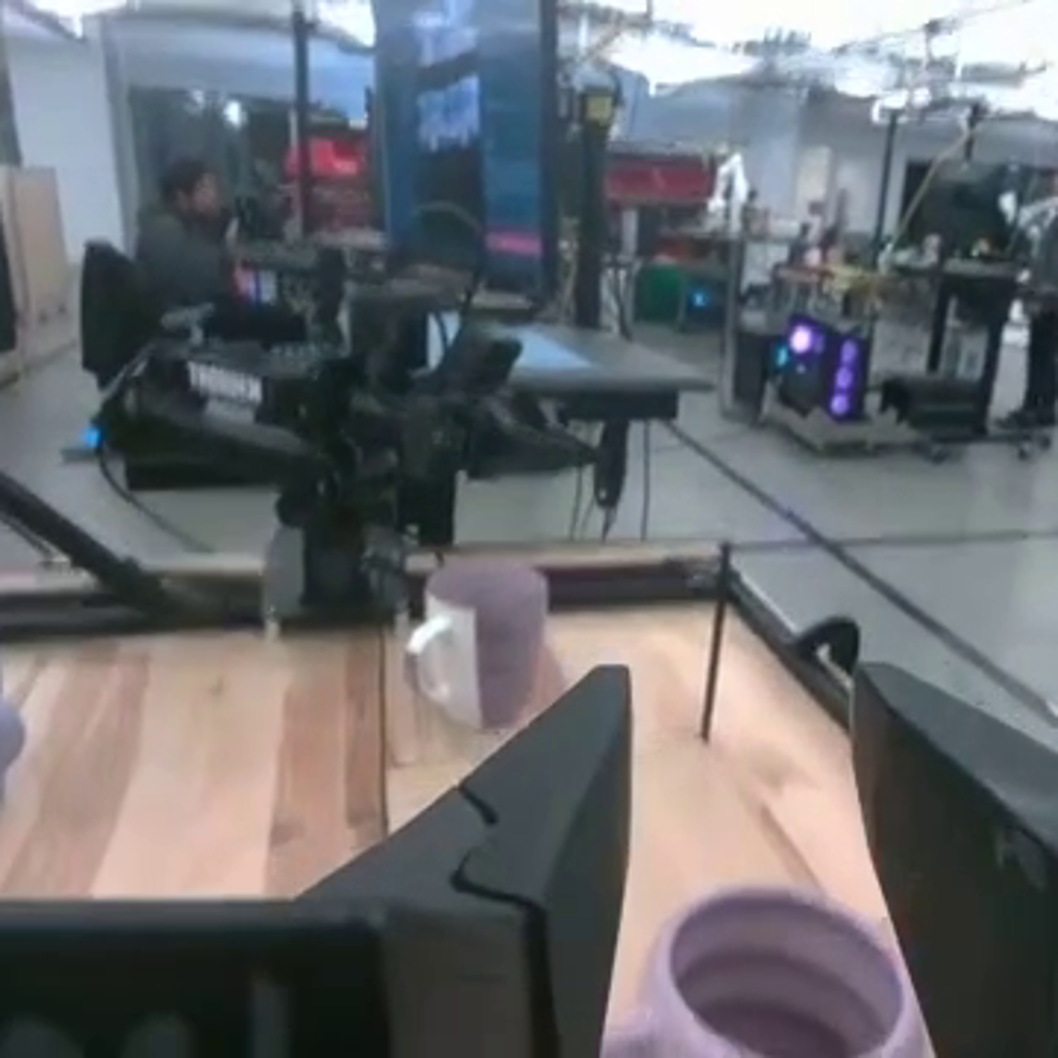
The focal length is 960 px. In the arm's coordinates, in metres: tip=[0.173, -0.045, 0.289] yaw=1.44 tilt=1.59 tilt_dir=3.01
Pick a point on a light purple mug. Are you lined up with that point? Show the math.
Light purple mug: at (774, 971)
Where the gripper would land if lowered vertically: below the image
Offset right in the image ≈ 0.055 m
Offset up in the image ≈ 0.159 m
Image right, in the arm's axes = (cos(yaw), sin(yaw)) = (cos(1.44), sin(1.44)) = (0.130, 0.991)
Image up, in the arm's axes = (-sin(yaw), cos(yaw)) = (-0.991, 0.130)
Move = offset right × image right + offset up × image up = 0.055 × (0.130, 0.991) + 0.159 × (-0.991, 0.130) = (-0.150, 0.075) m
New position = tip + move = (0.173, -0.045) + (-0.150, 0.075) = (0.023, 0.030) m
Length of the move = √((-0.150)² + 0.075²) = 0.168 m
Lined up (within 0.02 m)? 0.168 ≥ 0.02, so no
